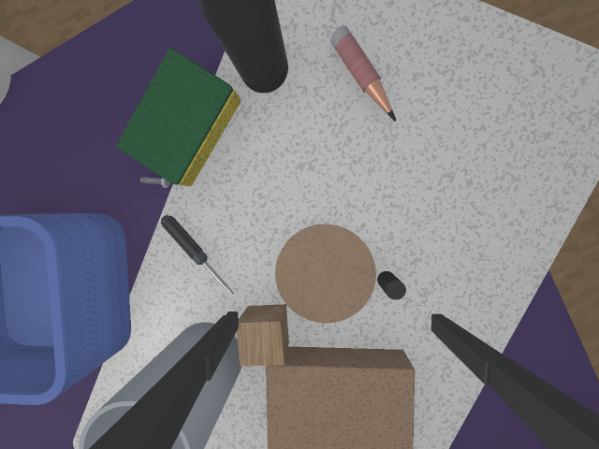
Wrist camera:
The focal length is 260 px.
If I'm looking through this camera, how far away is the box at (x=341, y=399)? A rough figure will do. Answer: 226 mm.
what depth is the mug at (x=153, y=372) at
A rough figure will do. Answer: 185 mm.
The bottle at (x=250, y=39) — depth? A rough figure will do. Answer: 166 mm.
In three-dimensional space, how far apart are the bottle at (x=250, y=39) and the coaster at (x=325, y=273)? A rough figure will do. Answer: 190 mm.
